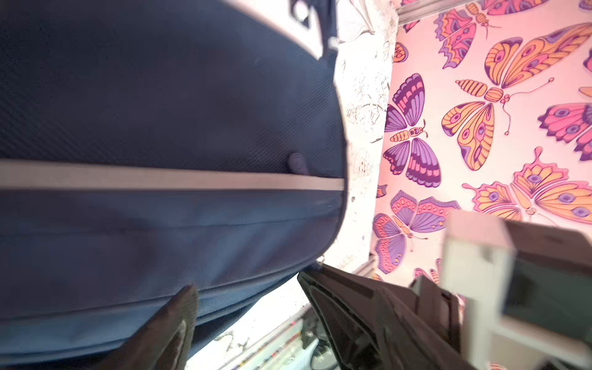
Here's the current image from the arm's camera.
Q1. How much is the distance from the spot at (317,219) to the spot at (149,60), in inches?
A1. Approximately 5.4 in.

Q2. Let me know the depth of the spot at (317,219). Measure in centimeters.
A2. Its depth is about 16.1 cm.

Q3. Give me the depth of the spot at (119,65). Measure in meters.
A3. Roughly 0.094 m.

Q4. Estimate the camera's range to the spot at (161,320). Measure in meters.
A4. Close to 0.066 m.

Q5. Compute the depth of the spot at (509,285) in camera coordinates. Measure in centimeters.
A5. About 7.7 cm from the camera.

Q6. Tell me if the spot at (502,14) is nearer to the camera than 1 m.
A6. yes

